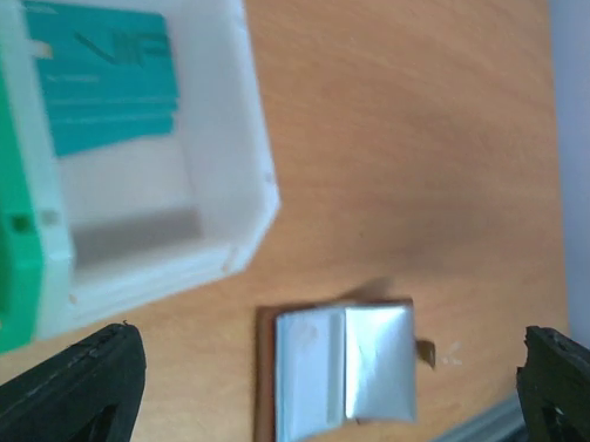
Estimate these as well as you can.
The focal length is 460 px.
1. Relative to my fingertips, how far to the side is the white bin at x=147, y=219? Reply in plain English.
11.5 centimetres to the left, roughly.
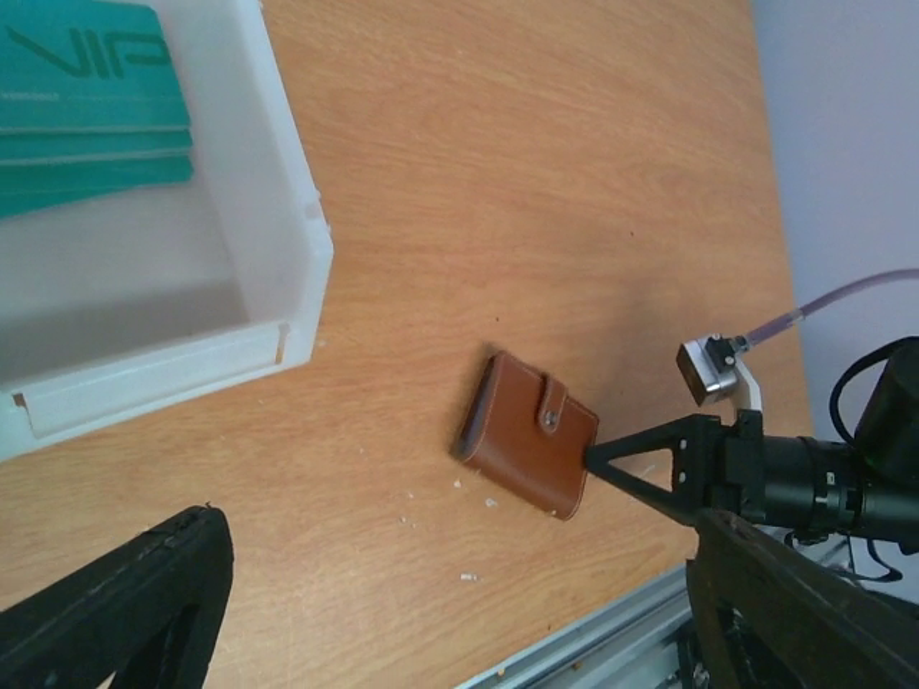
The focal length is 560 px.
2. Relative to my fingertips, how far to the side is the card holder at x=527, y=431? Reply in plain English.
4.1 centimetres to the right, roughly.
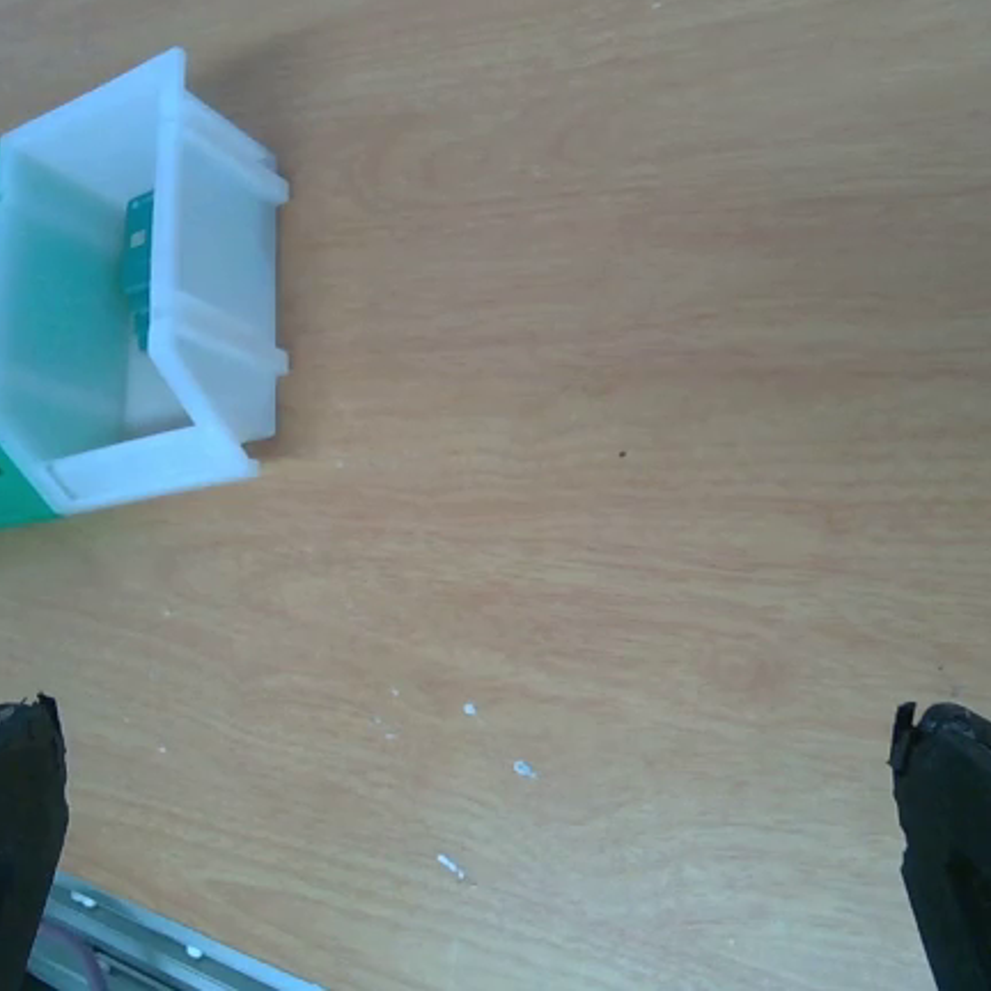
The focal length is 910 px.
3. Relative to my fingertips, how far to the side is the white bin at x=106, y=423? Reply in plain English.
18.5 centimetres to the left, roughly.
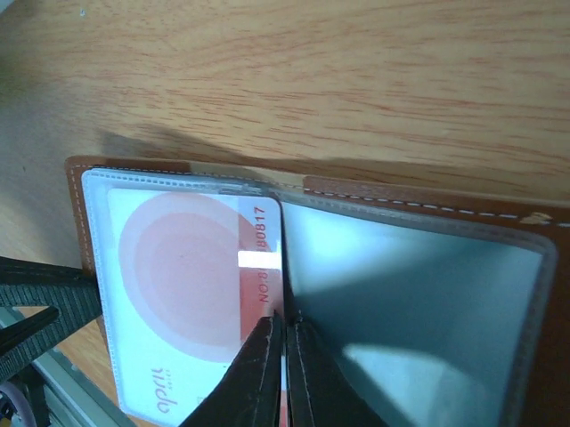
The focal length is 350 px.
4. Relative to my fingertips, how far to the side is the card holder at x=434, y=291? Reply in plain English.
3.0 centimetres to the right, roughly.
